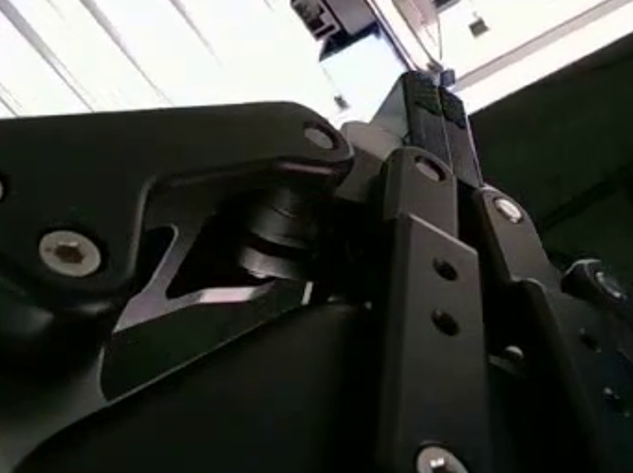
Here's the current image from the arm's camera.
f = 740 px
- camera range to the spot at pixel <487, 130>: 130.5 centimeters
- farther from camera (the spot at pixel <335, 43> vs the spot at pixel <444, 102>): the spot at pixel <335, 43>
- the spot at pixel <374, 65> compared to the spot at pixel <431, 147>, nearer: the spot at pixel <431, 147>
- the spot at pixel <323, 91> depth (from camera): 38.5 centimeters
